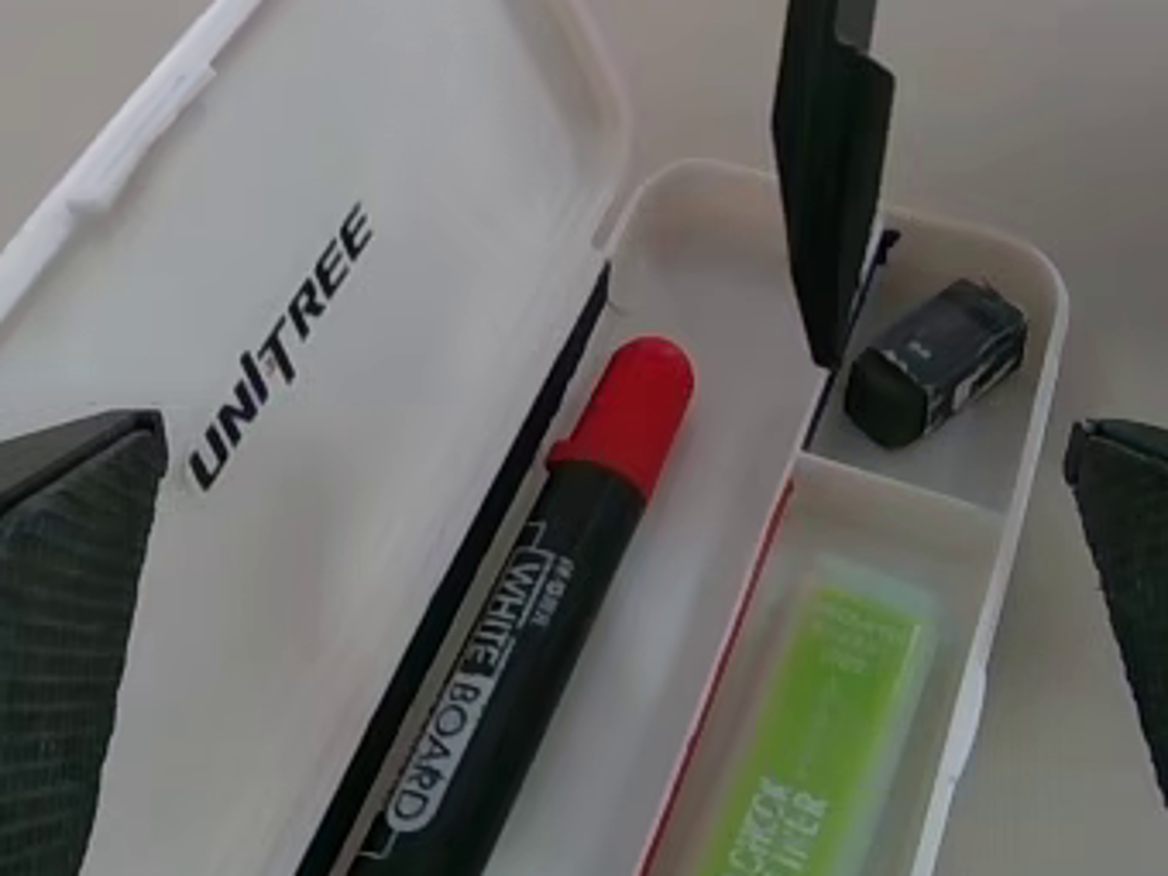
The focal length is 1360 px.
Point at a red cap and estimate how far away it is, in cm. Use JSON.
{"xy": [623, 434], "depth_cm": 24.4}
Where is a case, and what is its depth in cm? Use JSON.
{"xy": [334, 249], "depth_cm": 20.0}
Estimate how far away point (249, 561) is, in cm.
18.9
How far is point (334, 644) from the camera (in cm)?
20.6
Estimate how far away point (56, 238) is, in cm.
15.3
